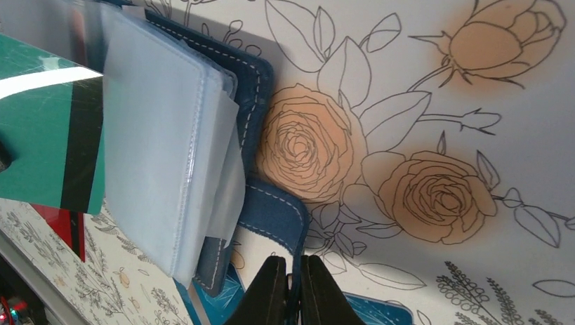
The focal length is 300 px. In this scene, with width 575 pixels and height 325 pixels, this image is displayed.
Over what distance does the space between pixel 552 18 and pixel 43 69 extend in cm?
15.4

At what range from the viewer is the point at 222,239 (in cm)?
11.5

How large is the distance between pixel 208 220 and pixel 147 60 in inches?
2.35

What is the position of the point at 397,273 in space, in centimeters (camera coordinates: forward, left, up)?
(9.2, -3.4, -3.4)

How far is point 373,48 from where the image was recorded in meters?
0.075

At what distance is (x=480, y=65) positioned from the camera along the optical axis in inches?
2.56

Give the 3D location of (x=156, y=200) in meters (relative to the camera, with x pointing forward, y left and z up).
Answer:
(0.119, 0.052, -0.015)

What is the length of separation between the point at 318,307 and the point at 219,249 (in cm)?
6.5

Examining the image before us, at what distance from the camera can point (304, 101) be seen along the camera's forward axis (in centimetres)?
9.0

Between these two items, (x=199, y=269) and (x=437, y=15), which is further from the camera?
(x=199, y=269)

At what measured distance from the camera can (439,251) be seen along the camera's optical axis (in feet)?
0.273

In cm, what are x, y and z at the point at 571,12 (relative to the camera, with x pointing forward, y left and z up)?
(5.5, -5.3, 2.8)

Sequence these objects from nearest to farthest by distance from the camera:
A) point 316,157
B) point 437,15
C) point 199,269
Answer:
1. point 437,15
2. point 316,157
3. point 199,269

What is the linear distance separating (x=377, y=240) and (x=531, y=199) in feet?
0.133

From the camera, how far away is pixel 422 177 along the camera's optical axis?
79 mm

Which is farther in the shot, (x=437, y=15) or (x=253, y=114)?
(x=253, y=114)

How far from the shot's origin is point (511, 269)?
75 mm

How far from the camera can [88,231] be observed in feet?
0.680

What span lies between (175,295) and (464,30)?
183 mm

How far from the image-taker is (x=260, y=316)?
5.8 cm

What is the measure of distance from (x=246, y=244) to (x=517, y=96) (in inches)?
4.02

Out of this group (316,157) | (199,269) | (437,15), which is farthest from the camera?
(199,269)

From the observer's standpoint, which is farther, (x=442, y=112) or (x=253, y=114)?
(x=253, y=114)
